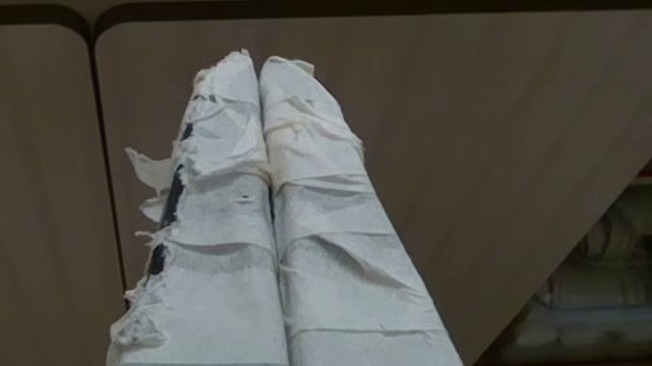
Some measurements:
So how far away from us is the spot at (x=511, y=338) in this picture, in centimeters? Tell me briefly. In camera coordinates, the spot at (x=511, y=338) has a depth of 120.1 cm.
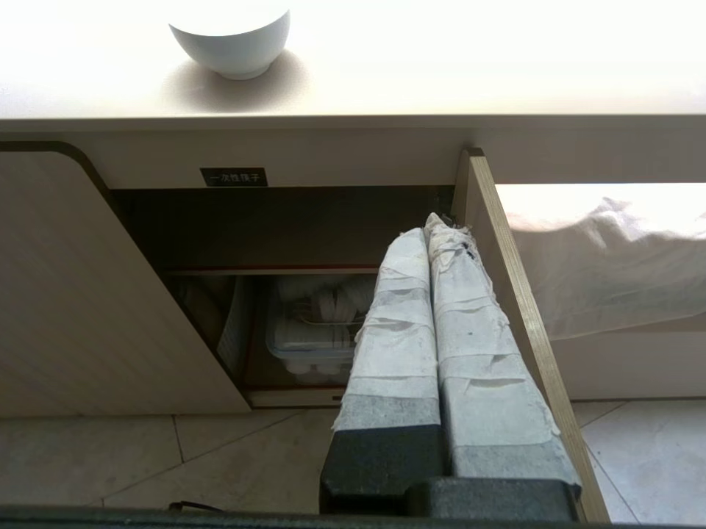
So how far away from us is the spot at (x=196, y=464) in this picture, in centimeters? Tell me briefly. In camera coordinates, the spot at (x=196, y=464) has a depth of 116.8 cm.
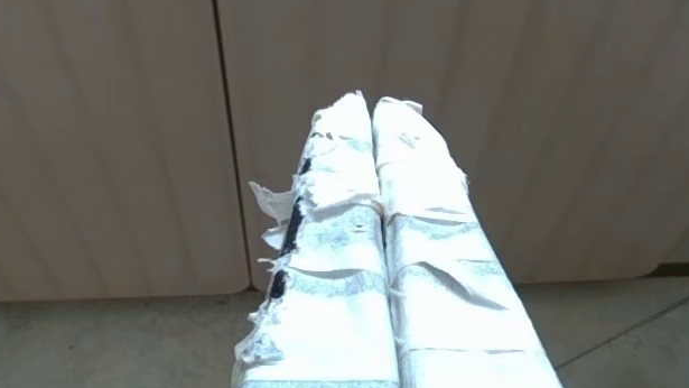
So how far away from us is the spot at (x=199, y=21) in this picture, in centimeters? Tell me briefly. In camera coordinates, the spot at (x=199, y=21) has a depth of 45.5 cm.
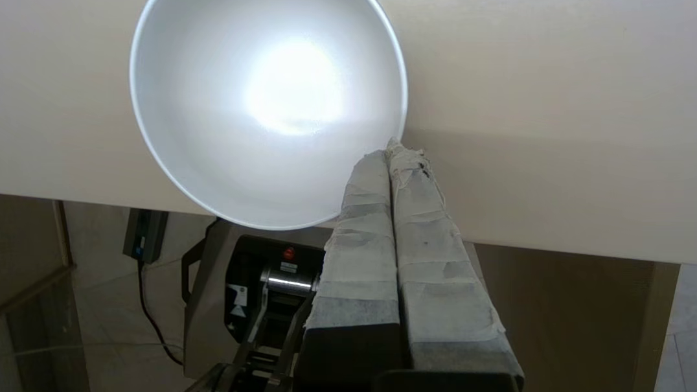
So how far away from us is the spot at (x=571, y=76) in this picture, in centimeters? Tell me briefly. In camera coordinates, the spot at (x=571, y=76) has a depth of 20.9 cm.
